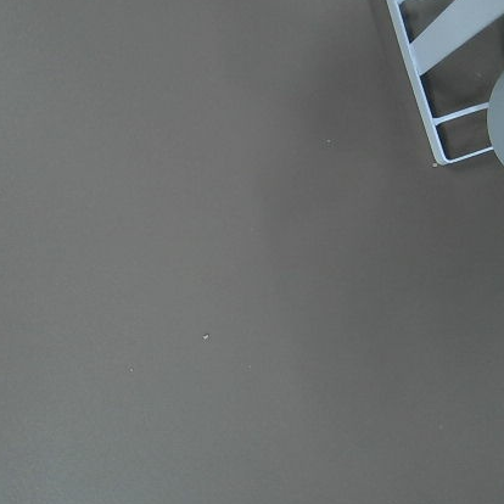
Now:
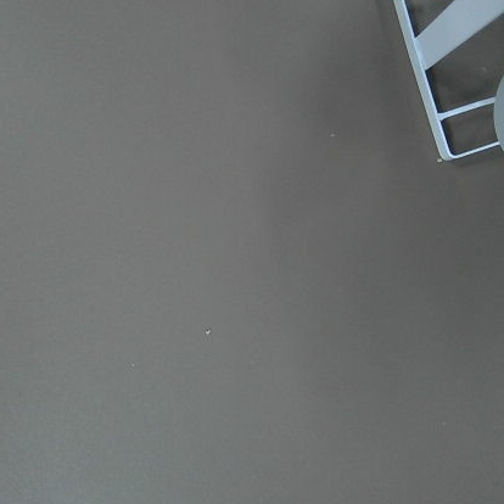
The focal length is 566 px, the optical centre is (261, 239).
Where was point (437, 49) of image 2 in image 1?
[432, 55]
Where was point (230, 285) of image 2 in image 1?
[228, 290]
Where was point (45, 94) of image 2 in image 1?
[43, 101]
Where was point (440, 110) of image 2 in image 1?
[435, 115]
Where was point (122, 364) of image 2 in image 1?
[121, 369]
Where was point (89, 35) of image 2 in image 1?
[87, 43]
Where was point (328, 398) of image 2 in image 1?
[325, 402]
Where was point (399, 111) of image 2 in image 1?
[395, 116]
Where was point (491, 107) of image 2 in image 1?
[484, 112]
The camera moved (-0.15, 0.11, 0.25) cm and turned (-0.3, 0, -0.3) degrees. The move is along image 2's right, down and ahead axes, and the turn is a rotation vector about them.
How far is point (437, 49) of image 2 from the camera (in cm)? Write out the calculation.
In image 1: (432, 55)
Lens distortion: small
Without the rotation = (432, 55) rotated by (0.3, 0, 0.3) degrees = (433, 53)
Disparity in x = 433 - 437 = -4 px, too small to triangulate
Estimated depth: about 31.8 cm
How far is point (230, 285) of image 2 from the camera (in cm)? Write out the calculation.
In image 1: (228, 290)
Lens distortion: small
Without the rotation = (228, 290) rotated by (0.3, 0, 0.3) degrees = (228, 287)
Disparity in x = 228 - 230 = -2 px, too small to triangulate
Estimated depth: about 35.7 cm
